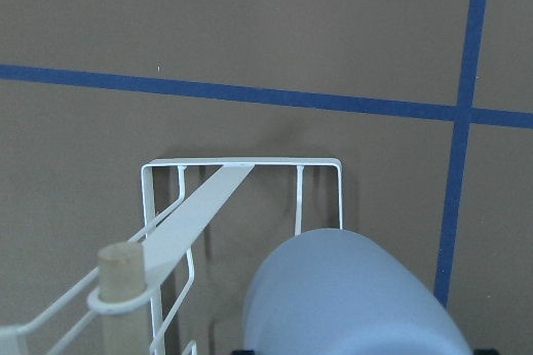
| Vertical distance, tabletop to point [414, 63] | 0.0 cm |
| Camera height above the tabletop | 30.7 cm |
